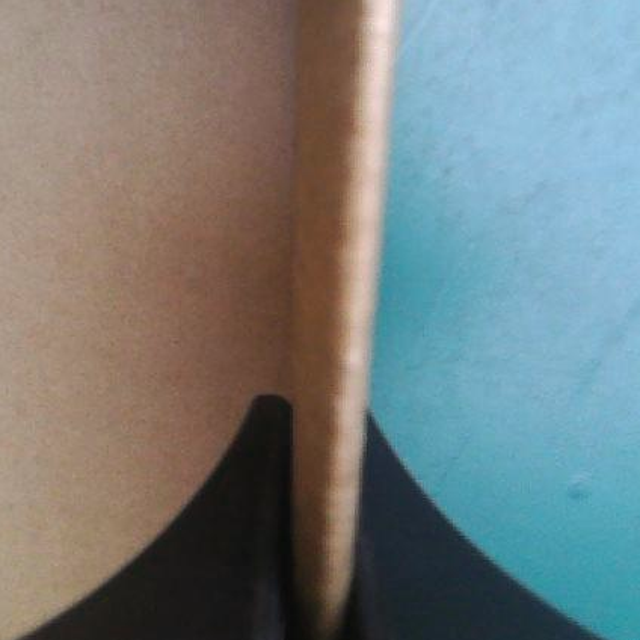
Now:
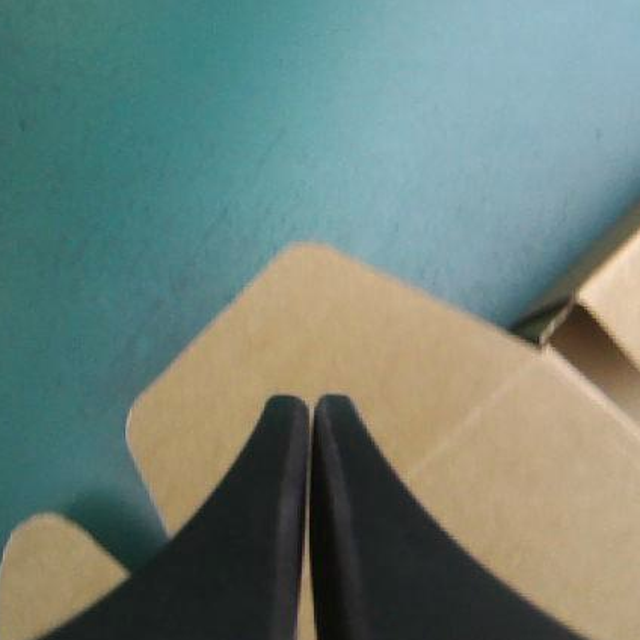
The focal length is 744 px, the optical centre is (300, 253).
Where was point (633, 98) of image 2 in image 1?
out of view
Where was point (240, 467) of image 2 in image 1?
on the gripper
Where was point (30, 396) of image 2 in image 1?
out of view
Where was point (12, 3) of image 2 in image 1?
out of view
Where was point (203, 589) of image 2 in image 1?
on the gripper
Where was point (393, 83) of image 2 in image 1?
out of view
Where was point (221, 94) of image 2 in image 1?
out of view
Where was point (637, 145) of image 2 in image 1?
out of view
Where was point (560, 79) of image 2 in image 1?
out of view
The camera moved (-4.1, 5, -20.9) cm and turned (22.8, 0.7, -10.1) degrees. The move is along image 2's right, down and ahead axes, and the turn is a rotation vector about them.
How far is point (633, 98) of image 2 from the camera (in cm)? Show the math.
Match in image 1: out of view, so can't triangulate
Depth by eye ≈ 39.0 cm
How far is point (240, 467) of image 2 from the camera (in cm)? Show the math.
Match in image 1: it moves with the camera, so can't triangulate
Depth by eye ≈ 9.4 cm
